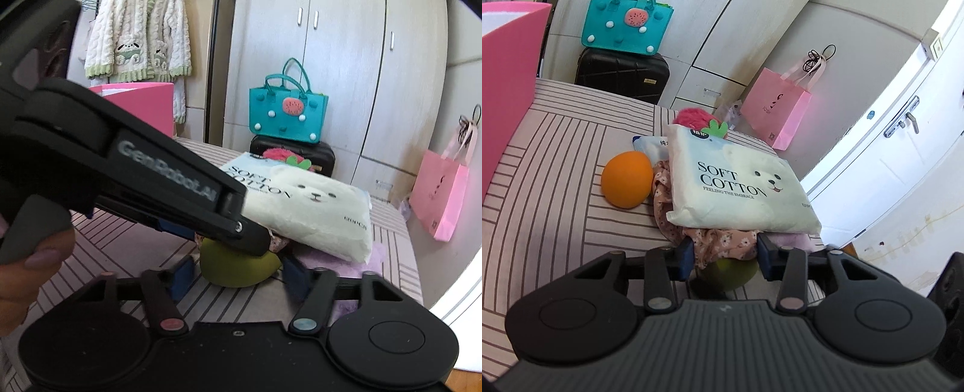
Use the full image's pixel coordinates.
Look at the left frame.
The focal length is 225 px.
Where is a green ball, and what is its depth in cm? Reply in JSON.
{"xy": [237, 266], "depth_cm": 13.9}
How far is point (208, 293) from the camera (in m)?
0.152
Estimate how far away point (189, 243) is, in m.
0.190
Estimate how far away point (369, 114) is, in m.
0.818
